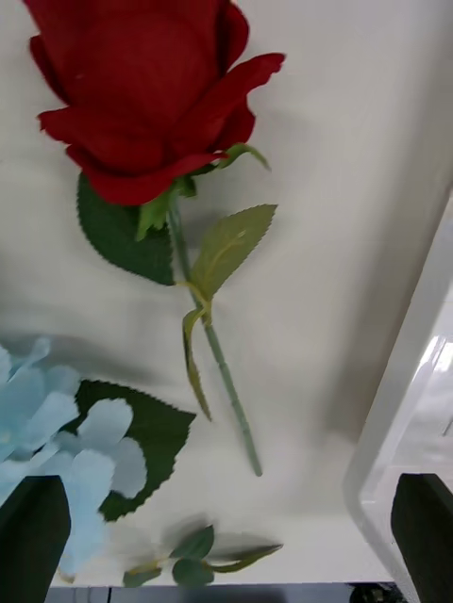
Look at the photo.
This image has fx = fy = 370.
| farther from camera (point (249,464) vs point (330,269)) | point (249,464) |
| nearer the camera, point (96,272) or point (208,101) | point (208,101) |
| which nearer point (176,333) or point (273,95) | point (273,95) |
